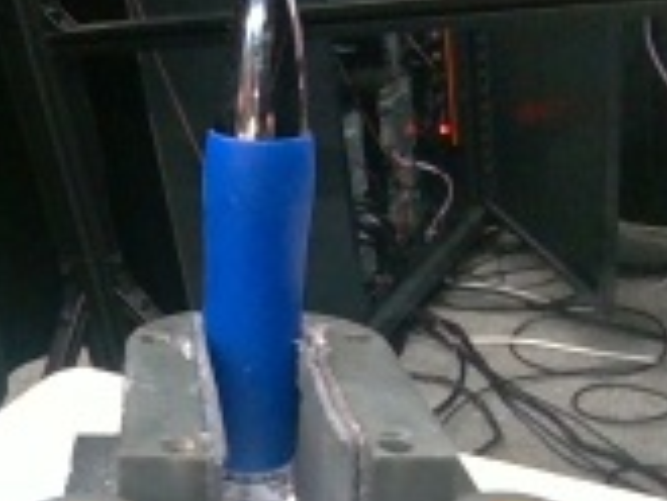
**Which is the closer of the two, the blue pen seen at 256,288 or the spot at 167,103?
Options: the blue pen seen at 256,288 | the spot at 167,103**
the blue pen seen at 256,288

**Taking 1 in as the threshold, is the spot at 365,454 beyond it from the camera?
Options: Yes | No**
Yes

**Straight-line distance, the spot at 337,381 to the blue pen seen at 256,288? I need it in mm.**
13 mm

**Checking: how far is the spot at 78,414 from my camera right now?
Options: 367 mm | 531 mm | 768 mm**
531 mm

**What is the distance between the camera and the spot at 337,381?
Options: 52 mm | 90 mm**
90 mm

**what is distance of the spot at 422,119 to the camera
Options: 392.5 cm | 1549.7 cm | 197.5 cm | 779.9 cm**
197.5 cm

